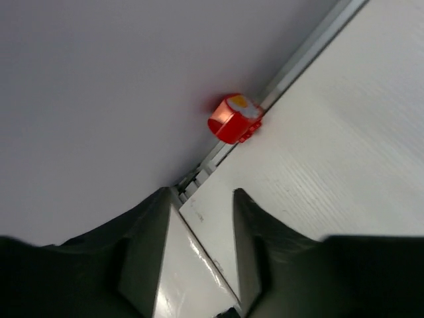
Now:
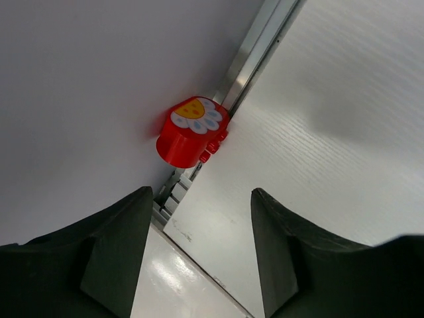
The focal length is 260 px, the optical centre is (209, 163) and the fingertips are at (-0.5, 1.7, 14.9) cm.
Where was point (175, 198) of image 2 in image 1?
[197, 182]
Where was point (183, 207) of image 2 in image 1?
[202, 189]
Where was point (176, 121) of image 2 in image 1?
[230, 105]
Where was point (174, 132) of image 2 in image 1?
[228, 111]
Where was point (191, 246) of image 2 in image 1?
[200, 227]
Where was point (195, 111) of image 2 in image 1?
[241, 103]
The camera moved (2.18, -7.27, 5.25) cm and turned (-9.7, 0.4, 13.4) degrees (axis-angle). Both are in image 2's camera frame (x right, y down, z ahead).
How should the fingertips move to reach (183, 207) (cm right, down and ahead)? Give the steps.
In image 1: (202, 189)
Lens distortion: small
Corrected for the turn = (202, 189) rotated by (9.7, -0.4, -13.4) degrees = (201, 146)
Disparity in y = 146 - 207 = -61 px
Pixels from centre = 146 - 163 = -17 px
Depth = (focal length * move down - pixels from centre * move ahead) / disparity = (260 * (-7.27) - (-17) * 5.25) / (-61) = (-1890.2 - (-89.25)) / (-61) = -1800.95 / (-61) = 29.5 cm
Right of the camera = (x - centre x) * depth / focal length = (183 - 209) * 29.5 / 260 = -3.0 cm
Down from the camera = (y - centre y) * depth / focal length = (207 - 163) * 29.5 / 260 = 5.0 cm
From the fingertips = (right, down, depth) - fingertips = (-3.0, 5.0, 29.5) - (-0.5, 1.7, 14.9) = (-2.5, 3.3, 14.6) cm
Between the fingers? no
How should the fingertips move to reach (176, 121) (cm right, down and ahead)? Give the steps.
In image 1: (230, 105)
Lens distortion: small
Corrected for the turn = (230, 105) rotated by (9.7, -0.4, -13.4) degrees = (209, 54)
Disparity in y = 54 - 121 = -67 px
Pixels from centre = 54 - 163 = -109 px
Depth = (focal length * move down - pixels from centre * move ahead) / disparity = (260 * (-7.27) - (-109) * 5.25) / (-67) = (-1890.2 - (-572.25)) / (-67) = -1317.95 / (-67) = 19.7 cm
Right of the camera = (x - centre x) * depth / focal length = (176 - 209) * 19.7 / 260 = -2.5 cm
Down from the camera = (y - centre y) * depth / focal length = (121 - 163) * 19.7 / 260 = -3.2 cm
From the fingertips = (right, down, depth) - fingertips = (-2.5, -3.2, 19.7) - (-0.5, 1.7, 14.9) = (-2.0, -4.9, 4.8) cm
Between the fingers? no
